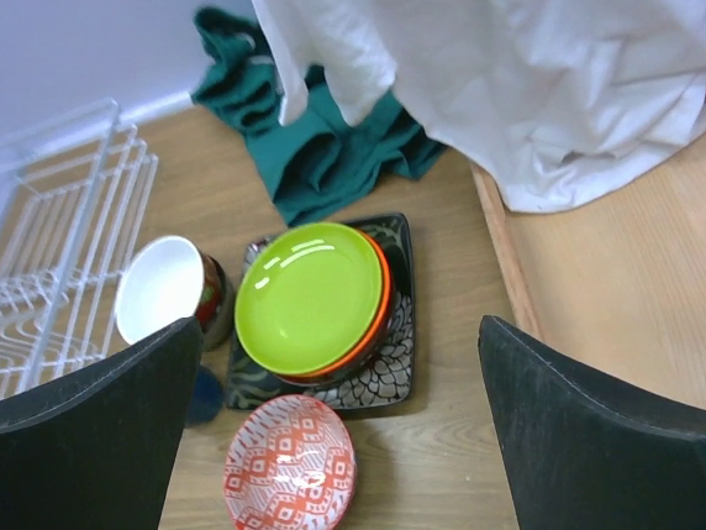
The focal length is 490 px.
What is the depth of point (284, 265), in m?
0.49
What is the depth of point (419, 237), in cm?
49.9
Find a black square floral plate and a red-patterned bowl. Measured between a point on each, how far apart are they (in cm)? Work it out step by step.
Black square floral plate: at (380, 383), depth ≈ 42.7 cm
Red-patterned bowl: at (289, 463), depth ≈ 43.0 cm
Offset across the image ≈ 10.9 cm
Depth offset = 43.0 − 42.7 = 0.3 cm
Straight-line distance = √(offset across the image² + depth offset²) = √(10.9² + 0.3²) = 10.9 cm
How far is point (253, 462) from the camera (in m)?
0.42
